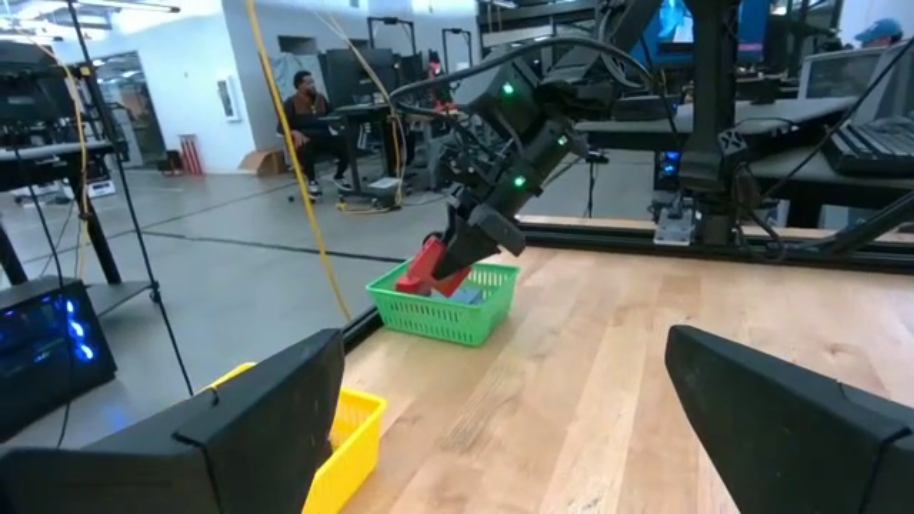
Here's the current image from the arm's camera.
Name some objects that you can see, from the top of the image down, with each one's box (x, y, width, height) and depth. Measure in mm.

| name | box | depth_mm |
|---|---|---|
| computer monitor | [798, 49, 86, 50] | 2388 |
| computer monitor | [326, 49, 71, 58] | 4510 |
| computer monitor | [397, 53, 30, 34] | 4936 |
| black computer keyboard | [823, 117, 91, 60] | 789 |
| cardboard box | [240, 148, 47, 28] | 6105 |
| gray object | [367, 177, 34, 20] | 4611 |
| green plastic basket | [367, 263, 153, 84] | 506 |
| black computer tower | [0, 277, 116, 164] | 1943 |
| yellow plastic basket | [210, 363, 177, 151] | 314 |

